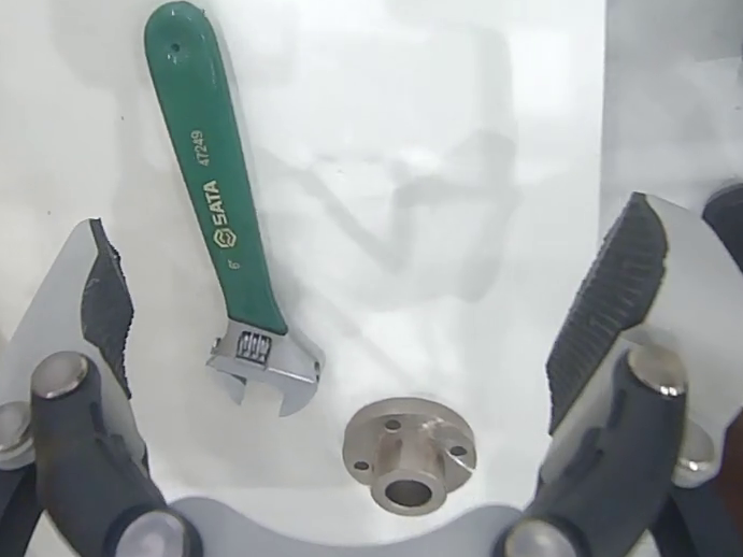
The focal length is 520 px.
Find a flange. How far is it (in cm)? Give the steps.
Location: (410, 459)
Edge pixels: (369, 489), (449, 409)
Size in pixels = sqrt((449 - 369)^2 + (489 - 409)^2) = 113 px
True size: about 4.4 cm
Depth = focal length * true size / size in pixels = 520 * 4.4 / 113 = 20.2 cm
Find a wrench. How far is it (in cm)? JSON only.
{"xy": [216, 203], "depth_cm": 16.4}
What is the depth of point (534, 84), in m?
0.142
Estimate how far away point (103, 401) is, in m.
0.079
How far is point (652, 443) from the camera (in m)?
0.066
